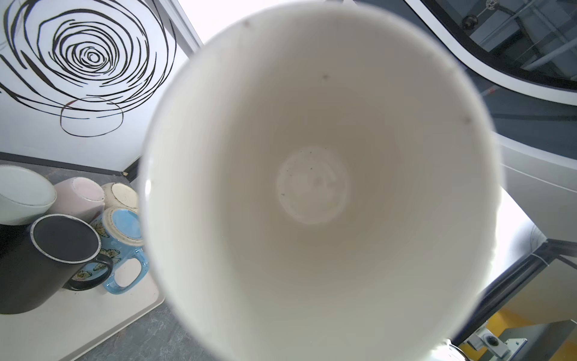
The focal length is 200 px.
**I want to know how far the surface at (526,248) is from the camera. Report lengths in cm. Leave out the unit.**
64.0

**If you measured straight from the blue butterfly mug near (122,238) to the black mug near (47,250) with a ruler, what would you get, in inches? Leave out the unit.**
3.5

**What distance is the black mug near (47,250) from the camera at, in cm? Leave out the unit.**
25.1

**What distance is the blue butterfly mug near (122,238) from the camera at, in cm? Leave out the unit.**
33.5

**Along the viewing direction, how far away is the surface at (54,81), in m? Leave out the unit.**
0.378

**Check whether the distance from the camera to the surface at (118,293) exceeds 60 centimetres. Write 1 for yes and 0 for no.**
0

